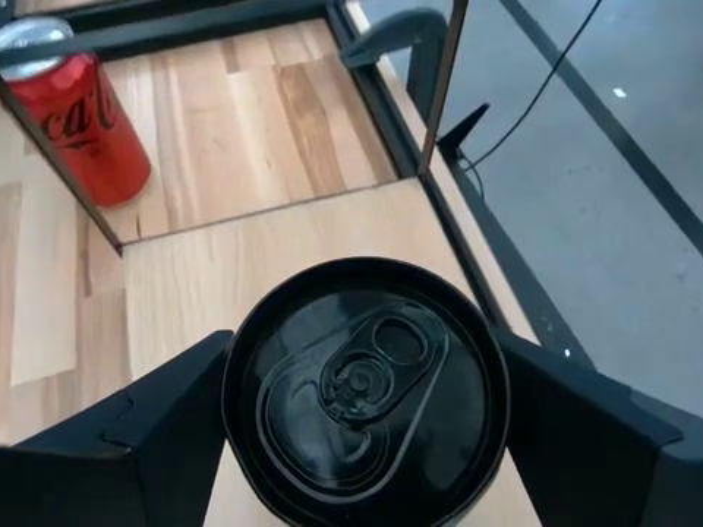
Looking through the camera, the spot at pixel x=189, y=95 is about 427 mm away.
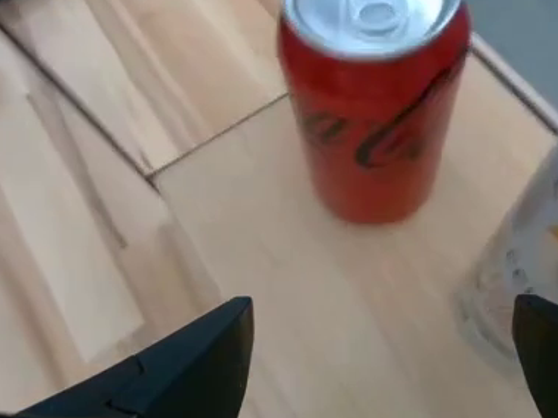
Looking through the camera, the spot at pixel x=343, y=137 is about 174 mm away.
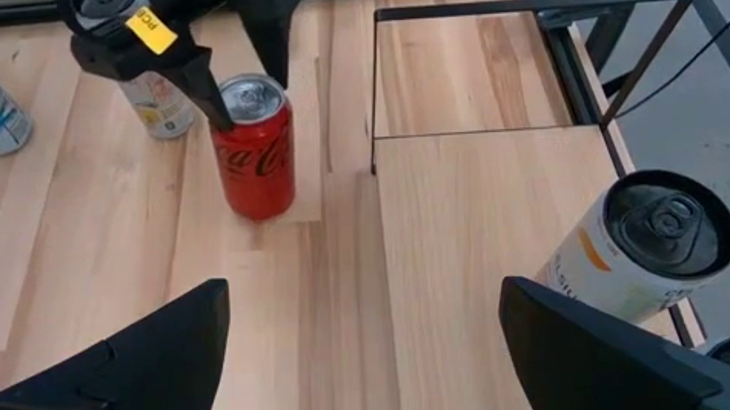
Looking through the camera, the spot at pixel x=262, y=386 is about 387 mm away.
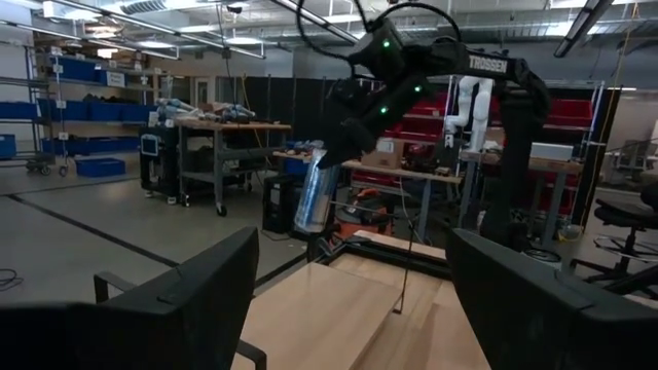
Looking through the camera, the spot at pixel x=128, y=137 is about 5193 mm away.
